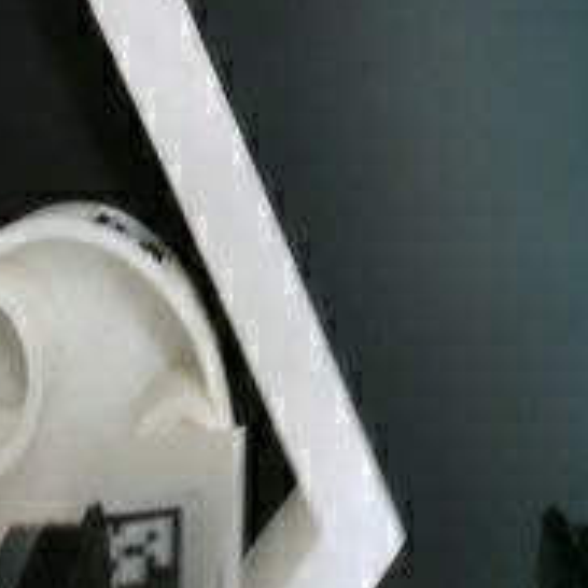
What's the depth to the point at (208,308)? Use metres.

0.176

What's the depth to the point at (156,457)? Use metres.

0.133

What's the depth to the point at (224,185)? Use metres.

0.144

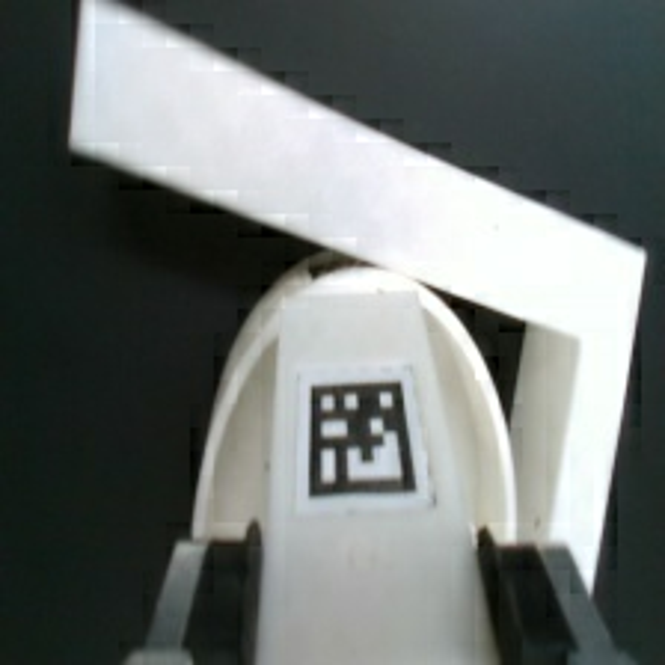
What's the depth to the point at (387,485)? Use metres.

0.090

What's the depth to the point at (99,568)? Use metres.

0.160

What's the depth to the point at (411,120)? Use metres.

0.162

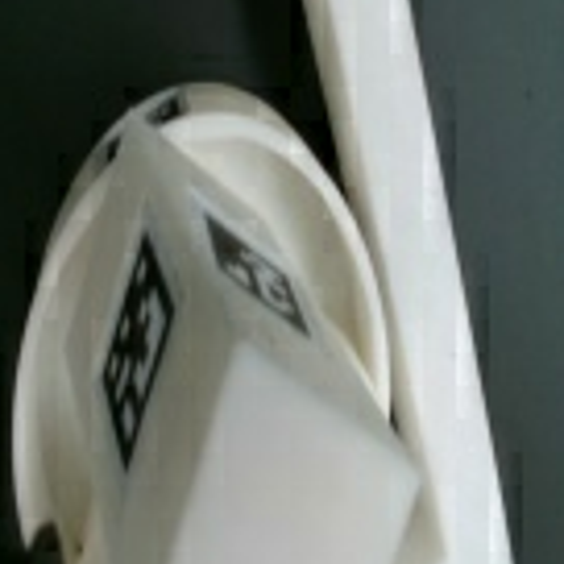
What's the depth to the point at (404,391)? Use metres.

0.196

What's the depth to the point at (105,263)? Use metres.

0.140

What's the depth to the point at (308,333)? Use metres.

0.122

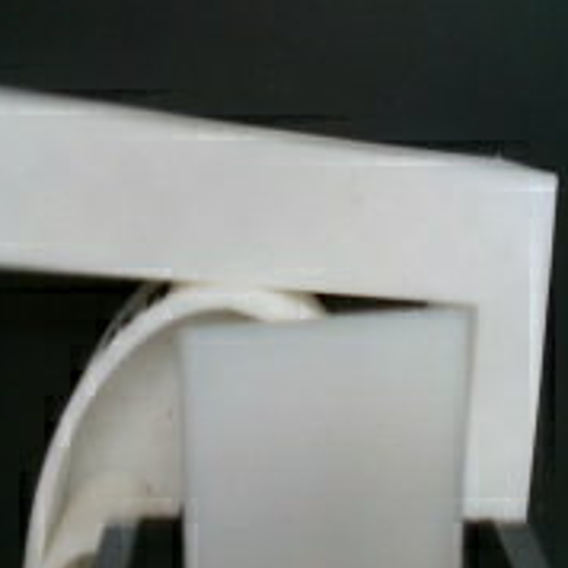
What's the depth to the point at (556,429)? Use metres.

0.176

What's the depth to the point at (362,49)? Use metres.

0.149

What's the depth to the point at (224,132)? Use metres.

0.117

